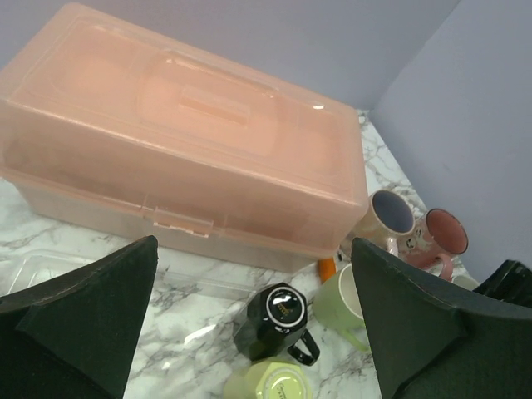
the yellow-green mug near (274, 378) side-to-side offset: right: 0.013 m
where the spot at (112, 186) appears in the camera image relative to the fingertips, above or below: above
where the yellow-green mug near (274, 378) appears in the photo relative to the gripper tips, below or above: below
